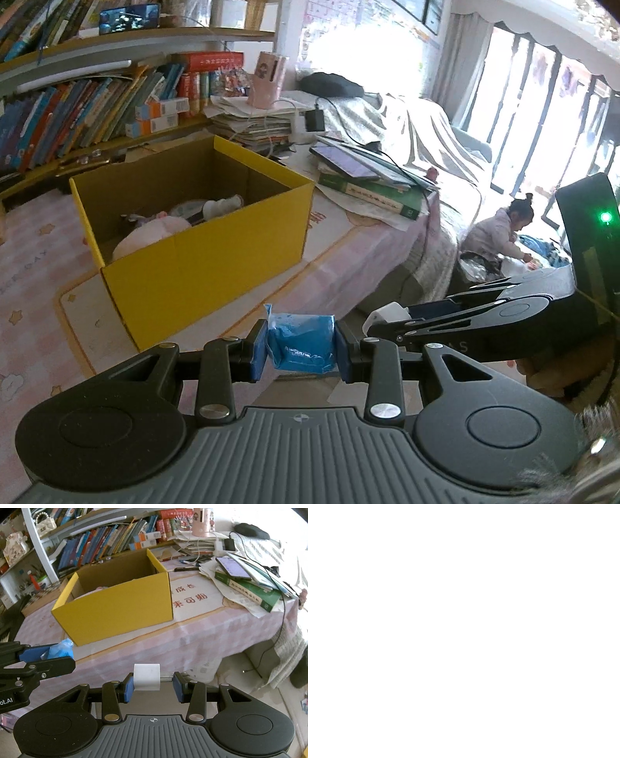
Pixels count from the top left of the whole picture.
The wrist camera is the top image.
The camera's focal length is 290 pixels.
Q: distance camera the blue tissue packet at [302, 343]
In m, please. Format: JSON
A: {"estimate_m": 0.130}
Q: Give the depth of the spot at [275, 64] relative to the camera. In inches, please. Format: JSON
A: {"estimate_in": 25.4}
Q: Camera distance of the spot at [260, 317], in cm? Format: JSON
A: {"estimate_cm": 30.8}
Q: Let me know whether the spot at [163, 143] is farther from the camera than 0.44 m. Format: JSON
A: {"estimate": true}
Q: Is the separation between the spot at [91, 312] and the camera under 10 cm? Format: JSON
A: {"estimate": false}
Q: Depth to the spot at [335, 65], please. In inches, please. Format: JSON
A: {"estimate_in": 57.4}
